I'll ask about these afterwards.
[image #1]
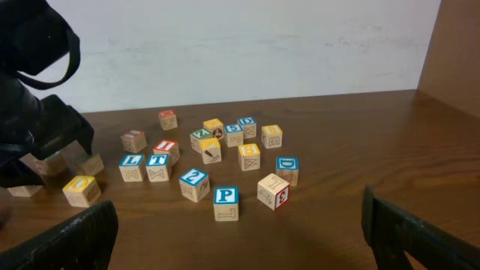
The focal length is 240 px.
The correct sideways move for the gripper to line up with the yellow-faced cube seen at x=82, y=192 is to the left.
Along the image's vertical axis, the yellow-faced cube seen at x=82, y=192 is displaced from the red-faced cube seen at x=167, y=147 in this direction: down.
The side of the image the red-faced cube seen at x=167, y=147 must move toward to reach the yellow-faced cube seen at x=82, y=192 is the left.
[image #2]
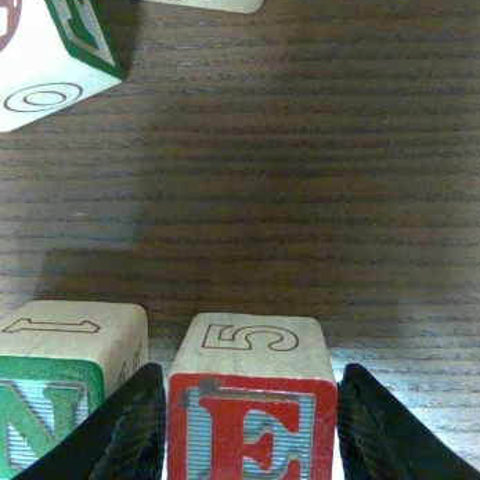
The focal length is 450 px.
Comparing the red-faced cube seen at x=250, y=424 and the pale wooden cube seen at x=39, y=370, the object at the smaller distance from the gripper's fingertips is the red-faced cube.
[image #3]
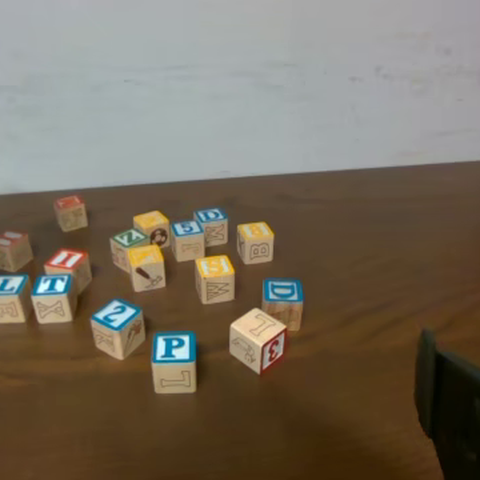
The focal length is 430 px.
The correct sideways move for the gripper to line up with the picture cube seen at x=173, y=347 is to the left.
